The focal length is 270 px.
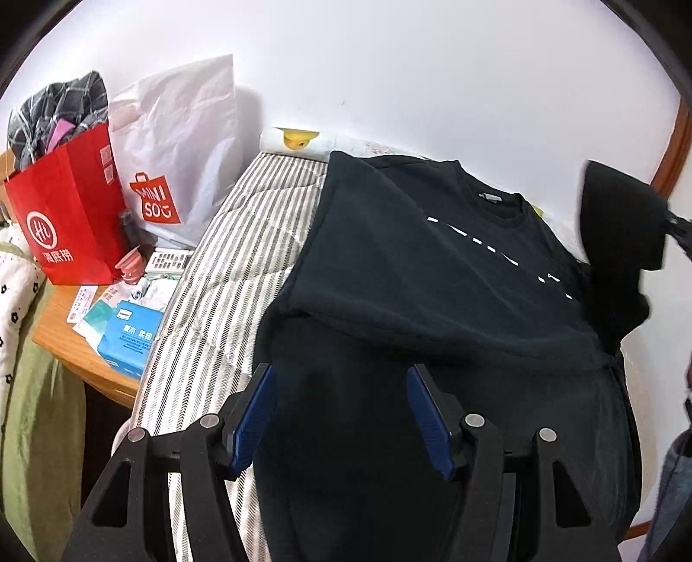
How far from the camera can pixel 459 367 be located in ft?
0.629

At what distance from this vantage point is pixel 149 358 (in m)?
0.152

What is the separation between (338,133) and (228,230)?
0.261 metres

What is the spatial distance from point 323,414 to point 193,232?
1.176 feet

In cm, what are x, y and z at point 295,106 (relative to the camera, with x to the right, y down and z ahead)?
(-7.5, -30.8, 33.6)

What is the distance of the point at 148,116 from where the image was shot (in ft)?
0.672

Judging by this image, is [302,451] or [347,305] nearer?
[302,451]

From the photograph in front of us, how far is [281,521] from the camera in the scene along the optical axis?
10.6 centimetres

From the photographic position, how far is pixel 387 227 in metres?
0.255

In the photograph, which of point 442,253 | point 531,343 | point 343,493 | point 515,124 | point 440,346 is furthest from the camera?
point 515,124

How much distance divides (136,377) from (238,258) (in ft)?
0.707

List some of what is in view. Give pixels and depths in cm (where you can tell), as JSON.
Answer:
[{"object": "raised sleeve", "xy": [619, 225]}, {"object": "wooden side table", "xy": [61, 346]}, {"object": "black sweatshirt", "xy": [433, 277], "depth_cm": 24.7}, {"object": "white Miniso bag", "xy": [173, 160], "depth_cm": 27.1}, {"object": "red paper bag", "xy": [65, 216]}, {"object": "striped mattress", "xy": [242, 260], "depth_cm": 22.2}]

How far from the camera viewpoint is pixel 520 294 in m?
0.276

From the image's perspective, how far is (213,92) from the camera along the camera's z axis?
24.4 centimetres

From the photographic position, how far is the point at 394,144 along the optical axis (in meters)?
0.384

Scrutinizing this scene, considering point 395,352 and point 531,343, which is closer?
point 395,352

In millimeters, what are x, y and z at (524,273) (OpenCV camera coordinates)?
(256, -38, 310)

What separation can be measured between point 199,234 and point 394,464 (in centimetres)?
40.4
